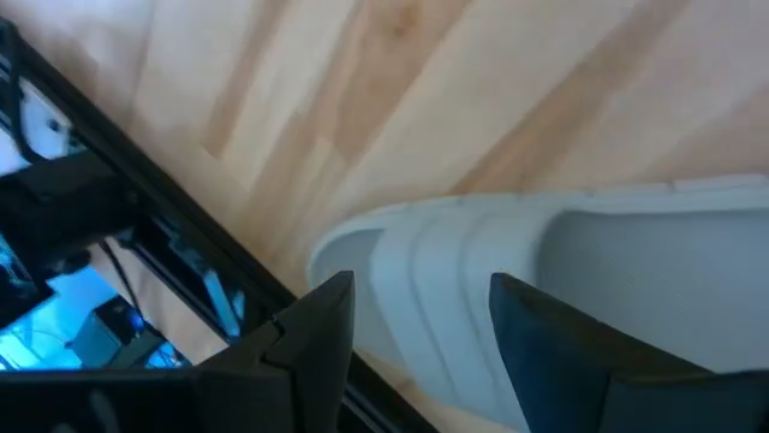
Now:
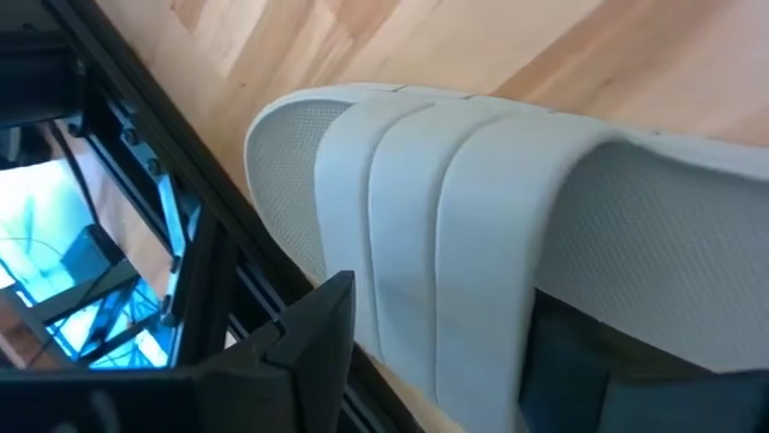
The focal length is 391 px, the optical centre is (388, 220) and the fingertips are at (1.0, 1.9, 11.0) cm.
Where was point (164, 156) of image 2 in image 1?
[208, 258]
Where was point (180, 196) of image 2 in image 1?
[227, 287]
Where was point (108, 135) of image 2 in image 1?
[154, 244]
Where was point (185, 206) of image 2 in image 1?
[228, 294]
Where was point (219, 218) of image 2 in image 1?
[261, 301]
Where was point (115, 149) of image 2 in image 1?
[162, 254]
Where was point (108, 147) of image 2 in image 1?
[154, 253]
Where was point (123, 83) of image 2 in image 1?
[165, 204]
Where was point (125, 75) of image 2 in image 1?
[166, 197]
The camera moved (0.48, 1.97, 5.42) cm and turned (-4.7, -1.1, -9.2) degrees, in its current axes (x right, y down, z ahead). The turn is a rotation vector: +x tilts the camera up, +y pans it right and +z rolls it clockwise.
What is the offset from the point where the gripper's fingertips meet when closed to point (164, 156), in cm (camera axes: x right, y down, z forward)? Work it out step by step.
Same point in image 1: (208, 258)
Lens distortion: small
Without the rotation = (208, 258) rotated by (4.7, 1.1, 9.2) degrees = (216, 197)
Parallax in x = 216 - 164 = 52 px
Pixels from centre = 216 - 388 = -172 px
Depth = (focal length × move right - pixels from centre × move ahead) / parallax = (391 × 0.48 - (-172) × 5.42) / 52 = (187.68 - (-932.24)) / 52 = 1119.92 / 52 = 21.5 cm
Right of the camera ≈ -12.5 cm
Down from the camera ≈ -3.5 cm
From the fingertips = (right, down, depth) - fingertips = (-12.5, -3.5, 21.5) - (1.0, 1.9, 11.0) = (-13.5, -5.4, 10.5) cm
Between the fingers? no
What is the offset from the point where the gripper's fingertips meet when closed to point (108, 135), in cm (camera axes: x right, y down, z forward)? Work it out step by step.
Same point in image 1: (154, 244)
Lens distortion: small
Without the rotation = (154, 244) rotated by (4.7, 1.1, 9.2) degrees = (165, 175)
Parallax in x = 165 - 108 = 57 px
Pixels from centre = 165 - 388 = -223 px
Depth = (focal length × move right - pixels from centre × move ahead) / parallax = (391 × 0.48 - (-223) × 5.42) / 57 = (187.68 - (-1208.66)) / 57 = 1396.34 / 57 = 24.5 cm
Right of the camera ≈ -17.7 cm
Down from the camera ≈ -5.4 cm
From the fingertips = (right, down, depth) - fingertips = (-17.7, -5.4, 24.5) - (1.0, 1.9, 11.0) = (-18.7, -7.3, 13.5) cm
Between the fingers? no
